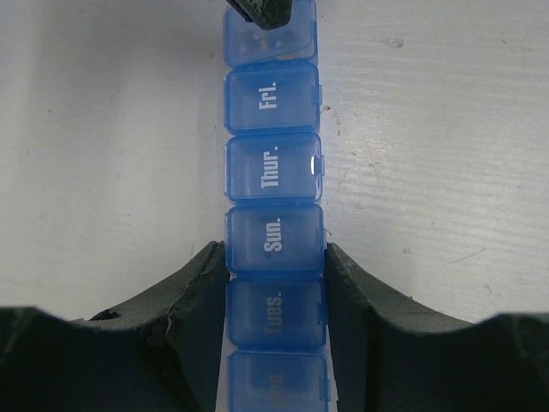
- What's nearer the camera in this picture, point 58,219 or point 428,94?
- Point 428,94
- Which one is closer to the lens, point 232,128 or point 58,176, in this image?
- Point 232,128
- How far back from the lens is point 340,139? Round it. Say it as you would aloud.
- Sixteen centimetres
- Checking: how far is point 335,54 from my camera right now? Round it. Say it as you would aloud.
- Sixteen centimetres
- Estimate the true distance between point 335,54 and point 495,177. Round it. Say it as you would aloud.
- Nine centimetres
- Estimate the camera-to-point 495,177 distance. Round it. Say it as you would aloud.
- Fourteen centimetres
